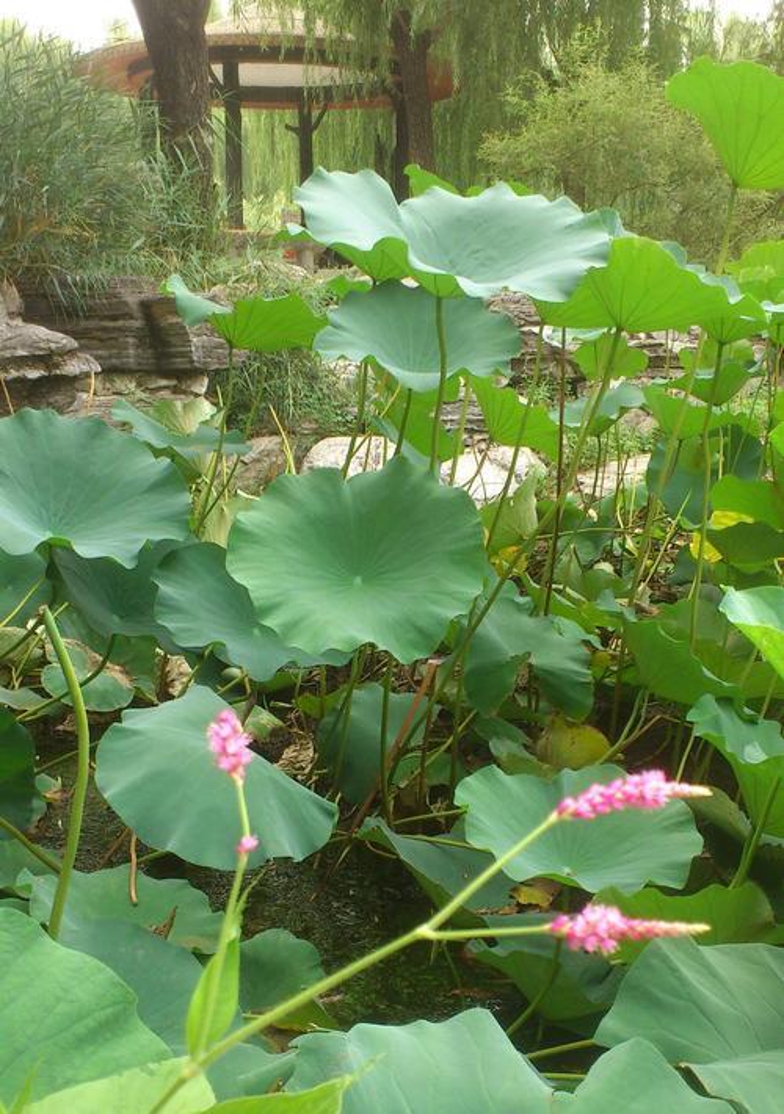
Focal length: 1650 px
The real-world distance between the large lotus leaf at <455, 235> and point <275, 944> is approximately 130 centimeters.
Judging by eye, the large lotus leaf at <455, 235> is 303 centimeters from the camera.
The depth at point <22, 574> is 303 centimeters.
The camera sees point <369, 734> at a depth of 327 centimeters.
The z-distance from the camera to point <294, 882> is 318 centimeters.
The depth of point <275, 944> is 277 centimeters.
The estimated distance from point <369, 734> to point <22, 574> is 75 centimeters.
